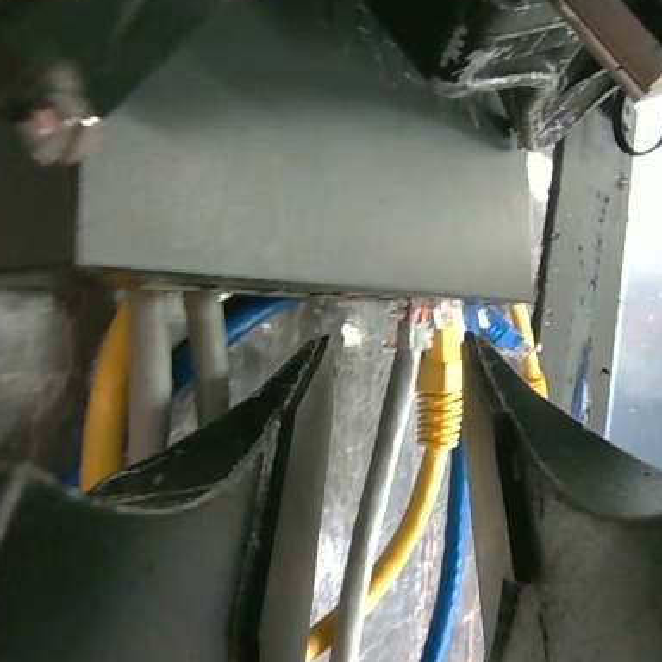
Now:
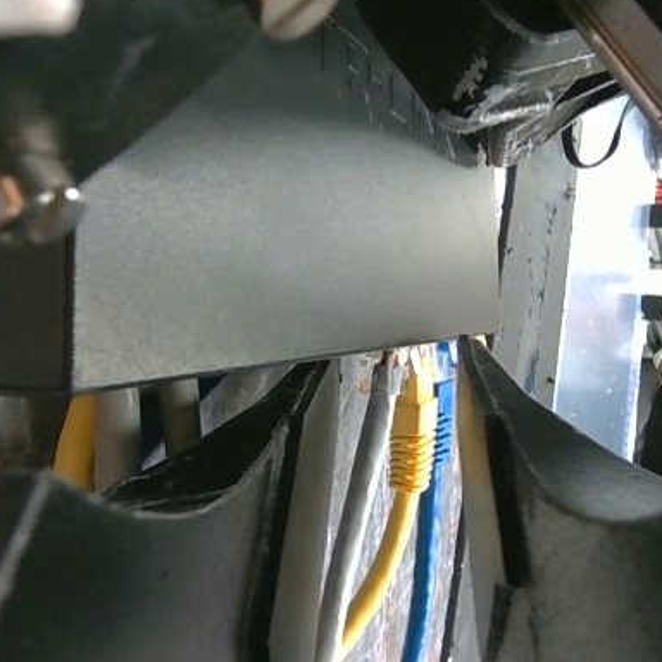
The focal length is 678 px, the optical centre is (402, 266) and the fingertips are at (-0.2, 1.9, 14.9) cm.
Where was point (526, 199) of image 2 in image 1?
[575, 187]
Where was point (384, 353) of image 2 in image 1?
[407, 309]
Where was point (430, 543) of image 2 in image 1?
[460, 503]
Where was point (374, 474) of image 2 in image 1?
[401, 427]
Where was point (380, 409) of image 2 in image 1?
[404, 364]
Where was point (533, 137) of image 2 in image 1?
[560, 117]
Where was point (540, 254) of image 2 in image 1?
[591, 242]
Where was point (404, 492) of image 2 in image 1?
[431, 448]
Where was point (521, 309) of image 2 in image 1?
[572, 296]
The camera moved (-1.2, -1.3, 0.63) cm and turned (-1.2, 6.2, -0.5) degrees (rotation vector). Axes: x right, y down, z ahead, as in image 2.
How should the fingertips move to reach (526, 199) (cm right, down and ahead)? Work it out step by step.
Same point in image 1: (575, 187)
Lens distortion: small
With the camera's turn undone = (575, 187) rotated by (1.2, -6.2, 0.5) degrees = (500, 176)
Shift in x = 500 − 526 = -26 px
Pixels from centre = 500 − 402 = 98 px
Depth = (focal length × move right − pixels from centre × move ahead) ÷ shift = (678 × (-1.2) − 98 × 0.63) ÷ (-26) = (-813.6 − 61.74) ÷ (-26) = -875.34 ÷ (-26) = 33.7 cm
Right of the camera = (x − centre x) × depth ÷ focal length = (526 − 402) × 33.7 ÷ 678 = 6.2 cm
Down from the camera = (y − centre y) × depth ÷ focal length = (199 − 266) × 33.7 ÷ 678 = -3.3 cm
Offset = (right, down, depth) − fingertips = (6.2, -3.3, 33.7) − (-0.2, 1.9, 14.9) = (6.4, -5.2, 18.8) cm
Between the fingers? no
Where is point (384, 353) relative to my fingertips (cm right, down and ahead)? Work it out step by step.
Same point in image 1: (407, 309)
Lens distortion: small
With the camera's turn undone = (407, 309) rotated by (1.2, -6.2, 0.5) degrees = (333, 295)
Shift in y = 295 − 353 = -58 px
Pixels from centre = 295 − 266 = 29 px
Depth = (focal length × move down − pixels from centre × move ahead) ÷ shift = (678 × (-1.3) − 29 × 0.63) ÷ (-58) = (-881.4 − 18.27) ÷ (-58) = -899.67 ÷ (-58) = 15.5 cm
Right of the camera = (x − centre x) × depth ÷ focal length = (384 − 402) × 15.5 ÷ 678 = -0.4 cm
Down from the camera = (y − centre y) × depth ÷ focal length = (353 − 266) × 15.5 ÷ 678 = 2.0 cm
Offset = (right, down, depth) − fingertips = (-0.4, 2.0, 15.5) − (-0.2, 1.9, 14.9) = (-0.2, 0.1, 0.6) cm
Between the fingers? yes
